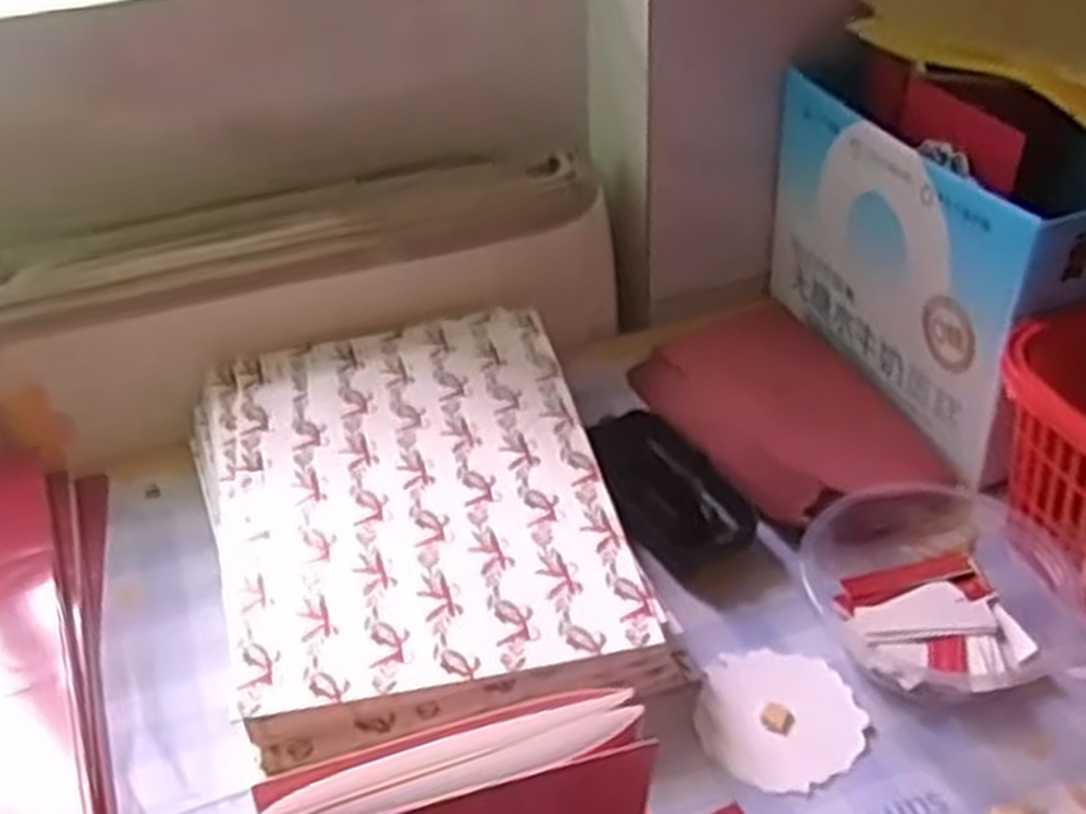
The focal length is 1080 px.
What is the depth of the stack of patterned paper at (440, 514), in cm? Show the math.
Edge pixels: (234, 700), (662, 606)
Real size ≈ 21.8 cm
Apparent size = sqrt((662 - 234)^2 + (700 - 606)^2) = 438 px
Depth = focal length * real size / apparent size = 1080 * 21.8 / 438 = 53.8 cm
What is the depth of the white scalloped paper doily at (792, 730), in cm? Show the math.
Edge pixels: (693, 721), (869, 721)
Real size ≈ 7.6 cm
Apparent size = 869 - 693 = 176 px
Depth = focal length * real size / apparent size = 1080 * 7.6 / 176 = 46.6 cm
